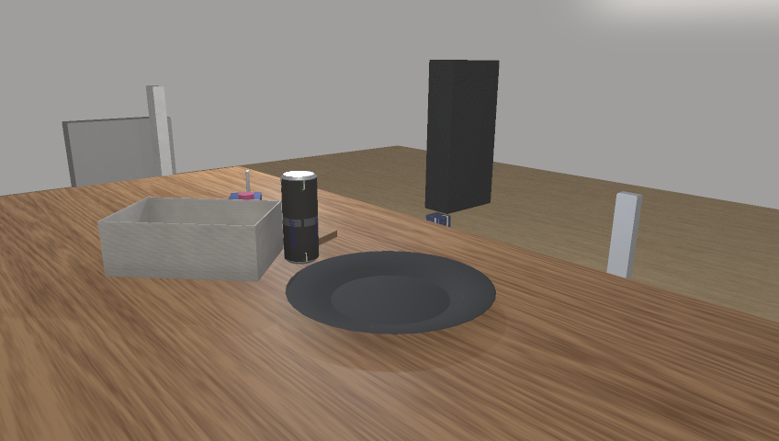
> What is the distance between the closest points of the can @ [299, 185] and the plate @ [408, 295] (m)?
0.045
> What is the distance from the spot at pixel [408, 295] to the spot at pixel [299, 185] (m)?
0.228
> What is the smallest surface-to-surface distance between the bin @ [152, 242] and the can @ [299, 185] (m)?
0.014
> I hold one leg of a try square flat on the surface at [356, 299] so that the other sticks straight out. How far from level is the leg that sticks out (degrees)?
90
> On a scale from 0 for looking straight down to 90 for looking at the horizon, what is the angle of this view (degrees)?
74
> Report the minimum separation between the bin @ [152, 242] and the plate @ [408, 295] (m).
0.060
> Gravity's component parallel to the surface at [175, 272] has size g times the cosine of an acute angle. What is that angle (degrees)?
0
